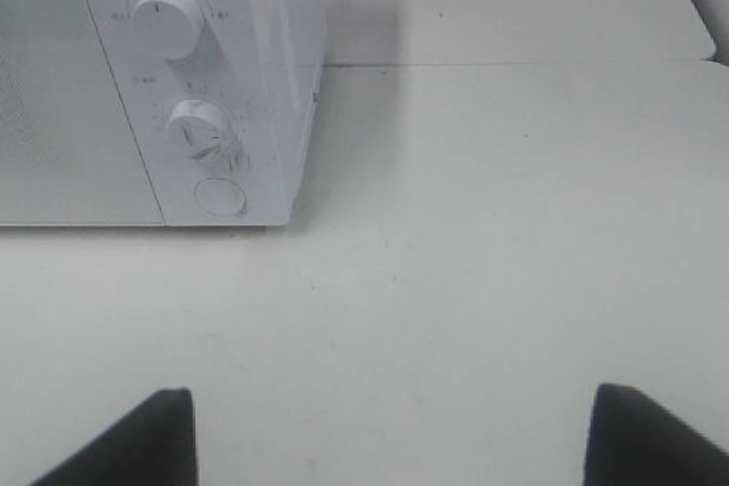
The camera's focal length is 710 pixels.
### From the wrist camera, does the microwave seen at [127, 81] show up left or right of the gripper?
left

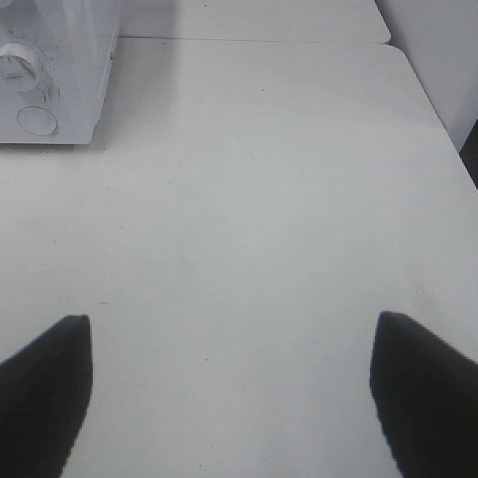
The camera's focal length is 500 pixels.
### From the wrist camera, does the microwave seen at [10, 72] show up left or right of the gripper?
left

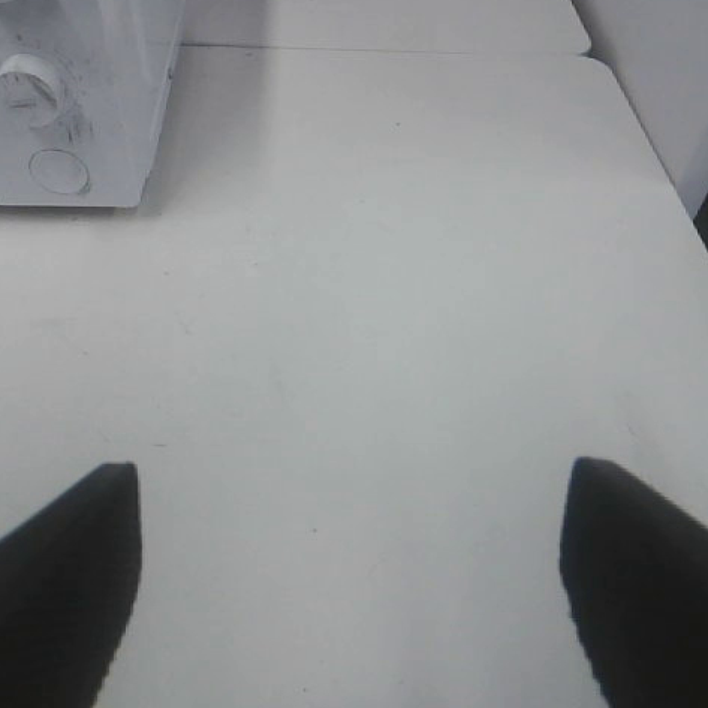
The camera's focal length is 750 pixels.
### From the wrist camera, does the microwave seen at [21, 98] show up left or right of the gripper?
left

